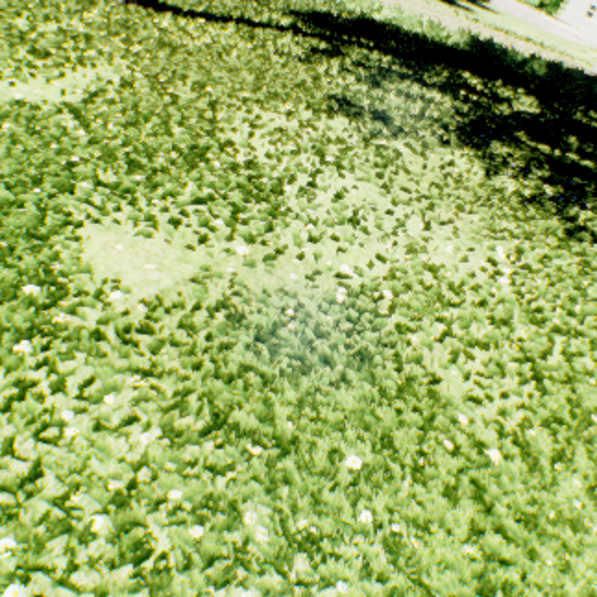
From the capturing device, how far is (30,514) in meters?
2.96

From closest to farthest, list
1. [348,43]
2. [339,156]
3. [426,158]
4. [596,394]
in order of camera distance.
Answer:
1. [596,394]
2. [339,156]
3. [426,158]
4. [348,43]

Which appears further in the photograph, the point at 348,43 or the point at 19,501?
the point at 348,43

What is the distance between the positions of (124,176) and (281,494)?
131 inches

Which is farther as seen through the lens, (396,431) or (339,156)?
(339,156)

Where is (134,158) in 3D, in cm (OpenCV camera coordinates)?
(-157, -139, 575)

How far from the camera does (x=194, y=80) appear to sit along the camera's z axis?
8.05m

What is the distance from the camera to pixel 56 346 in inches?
146

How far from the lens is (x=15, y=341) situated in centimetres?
367

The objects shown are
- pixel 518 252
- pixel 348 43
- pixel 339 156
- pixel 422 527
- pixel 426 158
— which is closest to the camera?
pixel 422 527

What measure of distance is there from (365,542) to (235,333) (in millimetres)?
1621

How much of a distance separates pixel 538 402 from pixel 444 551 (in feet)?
5.17

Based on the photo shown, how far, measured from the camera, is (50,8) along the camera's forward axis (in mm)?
9356

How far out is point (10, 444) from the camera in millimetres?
3150

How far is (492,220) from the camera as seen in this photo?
271 inches

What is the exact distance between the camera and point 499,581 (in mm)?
3117

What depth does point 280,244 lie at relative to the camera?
5.23 meters

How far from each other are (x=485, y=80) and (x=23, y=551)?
43.6 ft

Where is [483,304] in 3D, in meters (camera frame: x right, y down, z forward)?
(1.63, 0.03, 5.11)

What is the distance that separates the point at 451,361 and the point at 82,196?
10.5 ft

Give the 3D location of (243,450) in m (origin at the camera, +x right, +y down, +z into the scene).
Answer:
(-0.28, 0.80, 3.48)

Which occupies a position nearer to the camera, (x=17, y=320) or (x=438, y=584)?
(x=438, y=584)

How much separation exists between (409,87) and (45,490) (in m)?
9.74
